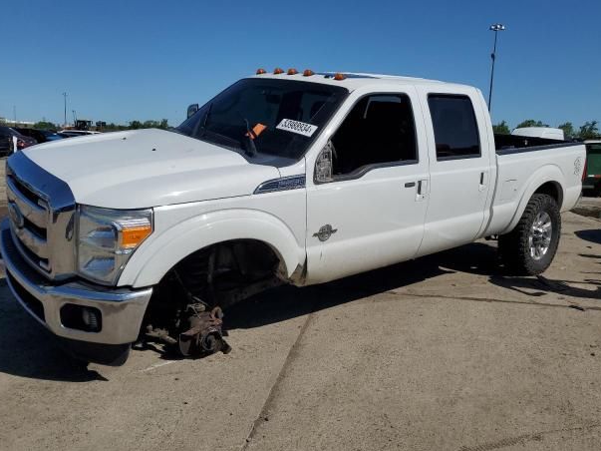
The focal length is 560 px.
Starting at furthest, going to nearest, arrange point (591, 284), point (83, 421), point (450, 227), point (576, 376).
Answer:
point (591, 284) > point (450, 227) > point (576, 376) > point (83, 421)

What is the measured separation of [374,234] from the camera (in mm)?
4358

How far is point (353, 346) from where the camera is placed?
4.20 m

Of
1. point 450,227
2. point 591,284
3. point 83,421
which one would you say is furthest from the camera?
point 591,284

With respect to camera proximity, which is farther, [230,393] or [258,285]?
[258,285]

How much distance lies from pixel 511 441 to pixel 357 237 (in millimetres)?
1761

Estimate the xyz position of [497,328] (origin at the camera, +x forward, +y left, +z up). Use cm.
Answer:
(465, -164, -86)

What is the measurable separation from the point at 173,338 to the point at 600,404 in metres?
2.78

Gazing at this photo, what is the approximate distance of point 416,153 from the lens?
4.66 m

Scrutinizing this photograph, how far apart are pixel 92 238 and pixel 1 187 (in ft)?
36.6

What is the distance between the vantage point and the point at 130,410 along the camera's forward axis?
3199mm

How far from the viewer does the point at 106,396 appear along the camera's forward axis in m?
3.34

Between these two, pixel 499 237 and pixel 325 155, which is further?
pixel 499 237

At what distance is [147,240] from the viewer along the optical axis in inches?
122

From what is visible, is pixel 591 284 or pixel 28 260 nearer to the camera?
pixel 28 260

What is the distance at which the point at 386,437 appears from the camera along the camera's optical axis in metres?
3.04

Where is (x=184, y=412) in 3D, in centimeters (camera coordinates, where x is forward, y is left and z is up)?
(321, 67, -107)

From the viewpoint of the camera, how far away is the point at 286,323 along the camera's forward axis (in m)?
4.63

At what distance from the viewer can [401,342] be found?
4.30 meters

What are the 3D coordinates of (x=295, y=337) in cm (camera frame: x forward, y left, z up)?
(434, 4, -87)

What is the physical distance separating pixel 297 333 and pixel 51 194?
84.6 inches

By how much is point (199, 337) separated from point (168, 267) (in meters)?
0.71

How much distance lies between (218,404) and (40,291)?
3.99 ft
